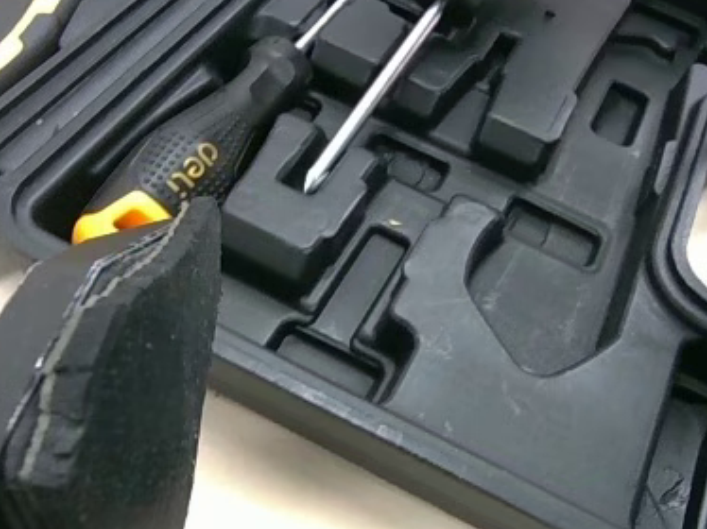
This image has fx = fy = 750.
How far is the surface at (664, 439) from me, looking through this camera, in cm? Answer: Maybe 18.0 cm.
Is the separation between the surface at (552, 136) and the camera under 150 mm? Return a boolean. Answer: False
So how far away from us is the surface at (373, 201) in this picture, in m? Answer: Approximately 0.206 m.
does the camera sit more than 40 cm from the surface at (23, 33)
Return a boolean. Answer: False
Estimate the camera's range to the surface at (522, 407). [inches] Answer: 6.5 in, roughly.
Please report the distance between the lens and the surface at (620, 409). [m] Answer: Depth: 0.166 m.
